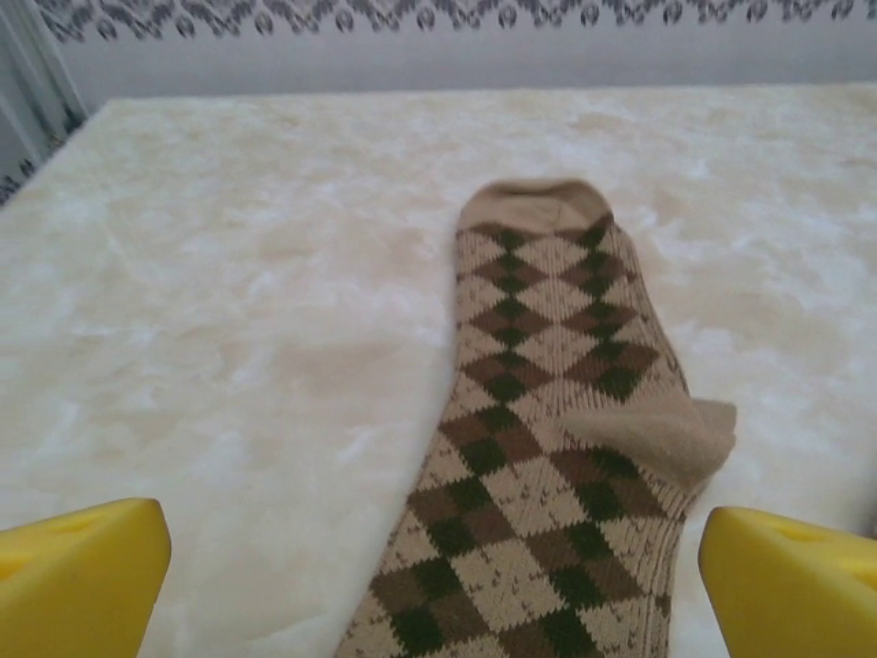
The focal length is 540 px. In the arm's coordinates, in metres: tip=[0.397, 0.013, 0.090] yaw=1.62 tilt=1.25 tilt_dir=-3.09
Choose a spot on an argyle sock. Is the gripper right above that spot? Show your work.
Argyle sock: pixel (547, 454)
Spot straight below the gripper: (434, 647)
Error right in the image ≈ 0.037 m
Error up in the image ≈ 0.056 m
Image right, in the arm's axes = (cos(yaw), sin(yaw)) = (cos(1.62), sin(1.62)) = (-0.049, 0.999)
Image up, in the arm's axes = (-sin(yaw), cos(yaw)) = (-0.999, -0.049)
Move = error right × image right + error up × image up = 0.037 × (-0.049, 0.999) + 0.056 × (-0.999, -0.049) = (-0.058, 0.034) m
Goal = tip + move = (0.397, 0.013) + (-0.058, 0.034) = (0.339, 0.047) m
Length of the move = √((-0.058)² + 0.034²) = 0.067 m
Lined up (within 0.02 m)? 0.067 ≥ 0.02, so no
